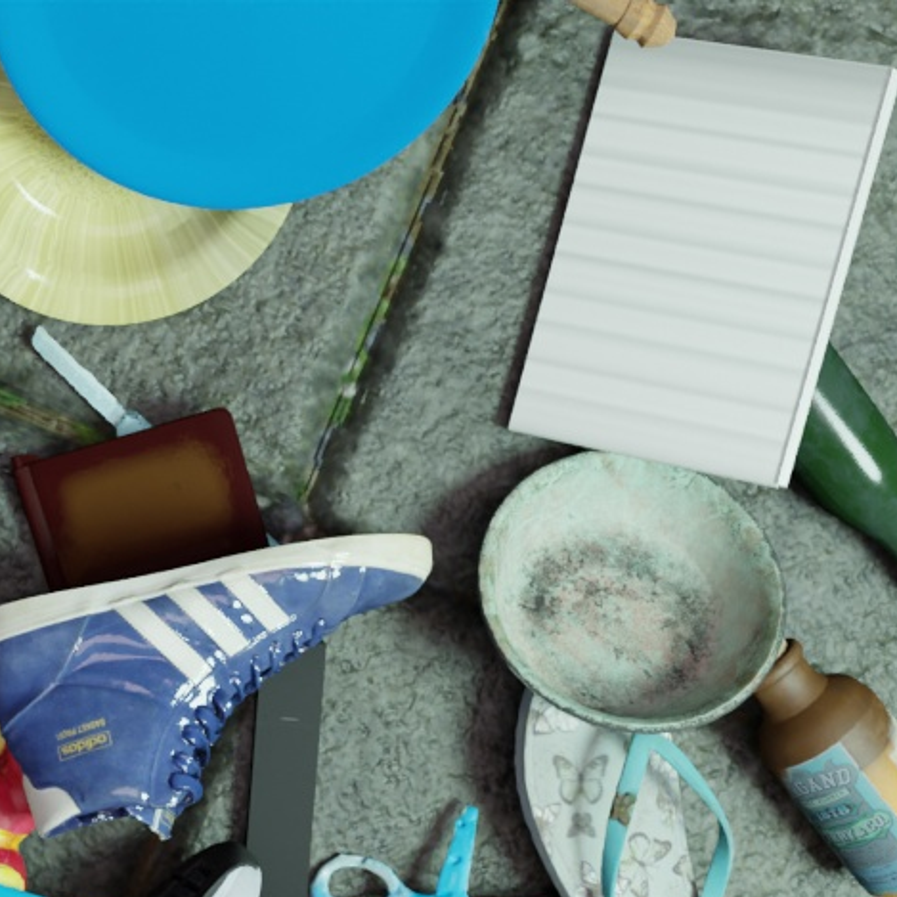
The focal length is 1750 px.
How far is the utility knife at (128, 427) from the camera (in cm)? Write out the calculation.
Edge pixels: (37, 326), (83, 563)
Actual size across the view ≈ 12.4 cm
Size in the image = √((83 - 37)² + (563 - 326)²) = 241 px
Depth = focal length × actual size / size in the image = 1750 × 12.4 / 241 = 90.0 cm
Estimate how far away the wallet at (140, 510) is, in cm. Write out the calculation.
Edge pixels: (28, 526), (249, 474)
Actual size across the view ≈ 11.5 cm
Size in the image = √((249 - 28)² + (526 - 474)²) = 227 px
Depth = focal length × actual size / size in the image = 1750 × 11.5 / 227 = 88.7 cm
